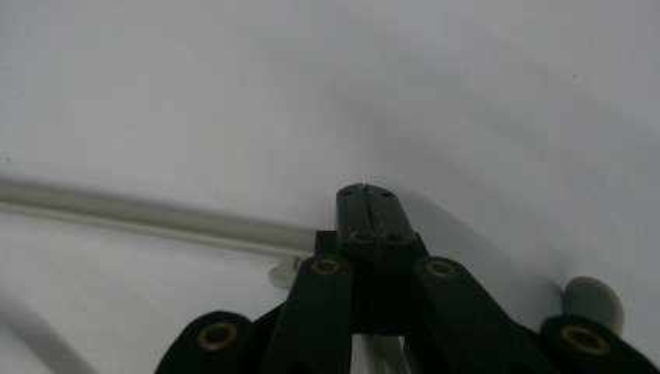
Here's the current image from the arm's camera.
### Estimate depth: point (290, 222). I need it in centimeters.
12.3

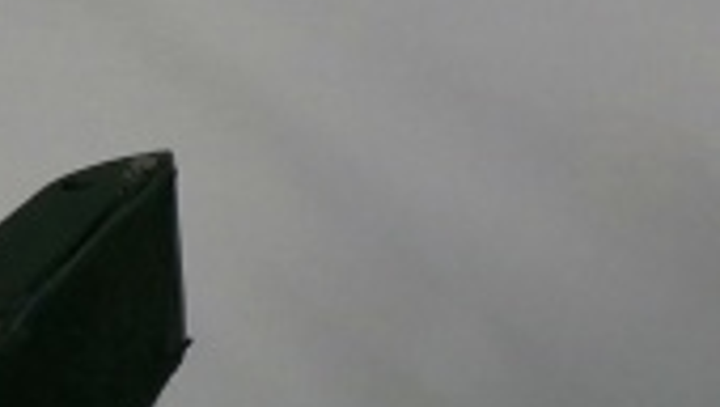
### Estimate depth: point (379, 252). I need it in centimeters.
17.7

